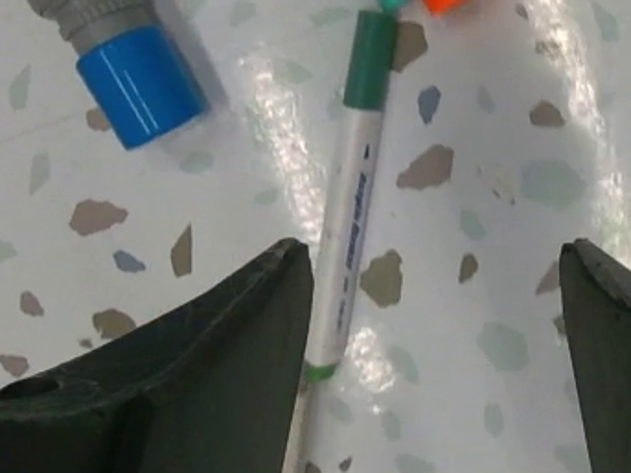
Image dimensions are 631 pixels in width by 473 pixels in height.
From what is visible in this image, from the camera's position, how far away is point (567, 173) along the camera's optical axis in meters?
0.223

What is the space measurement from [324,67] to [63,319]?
0.429ft

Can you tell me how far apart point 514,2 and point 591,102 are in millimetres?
40

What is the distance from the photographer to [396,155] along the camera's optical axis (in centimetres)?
23.5

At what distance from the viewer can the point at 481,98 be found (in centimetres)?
22.4

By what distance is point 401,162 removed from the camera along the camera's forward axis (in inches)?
9.25

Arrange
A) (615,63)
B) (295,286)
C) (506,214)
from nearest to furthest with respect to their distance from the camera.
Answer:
1. (295,286)
2. (615,63)
3. (506,214)

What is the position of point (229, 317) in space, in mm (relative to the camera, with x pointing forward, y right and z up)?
(106, -12, -11)

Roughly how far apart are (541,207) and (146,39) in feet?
0.436

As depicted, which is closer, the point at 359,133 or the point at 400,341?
the point at 359,133

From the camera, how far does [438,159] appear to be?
0.232 metres

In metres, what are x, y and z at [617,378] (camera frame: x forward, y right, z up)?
(0.101, 0.044, -0.021)

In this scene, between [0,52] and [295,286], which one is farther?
[0,52]

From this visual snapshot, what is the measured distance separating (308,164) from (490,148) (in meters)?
0.060

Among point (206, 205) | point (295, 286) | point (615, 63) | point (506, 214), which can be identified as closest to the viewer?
point (295, 286)

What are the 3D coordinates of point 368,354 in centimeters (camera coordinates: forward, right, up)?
(25.5, 1.9, -4.0)

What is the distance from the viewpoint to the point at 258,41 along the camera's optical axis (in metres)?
0.235

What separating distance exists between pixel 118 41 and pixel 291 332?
122mm

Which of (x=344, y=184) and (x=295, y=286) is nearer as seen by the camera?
(x=295, y=286)

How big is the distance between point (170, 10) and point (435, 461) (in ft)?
0.584

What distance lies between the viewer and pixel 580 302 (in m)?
0.128

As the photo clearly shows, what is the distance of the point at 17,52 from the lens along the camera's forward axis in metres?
0.255

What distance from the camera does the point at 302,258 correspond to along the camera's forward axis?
14.7cm
